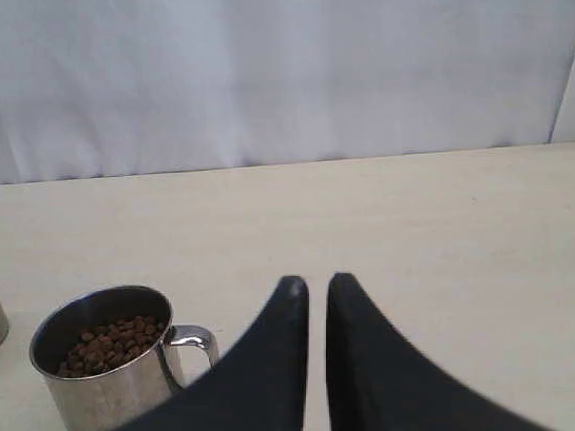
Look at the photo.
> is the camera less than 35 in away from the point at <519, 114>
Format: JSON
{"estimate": true}
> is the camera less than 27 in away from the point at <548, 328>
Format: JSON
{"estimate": true}
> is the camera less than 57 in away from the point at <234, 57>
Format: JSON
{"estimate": true}
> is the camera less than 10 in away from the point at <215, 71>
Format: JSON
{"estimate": false}
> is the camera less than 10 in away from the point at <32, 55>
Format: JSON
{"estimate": false}
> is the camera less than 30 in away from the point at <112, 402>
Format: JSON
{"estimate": true}
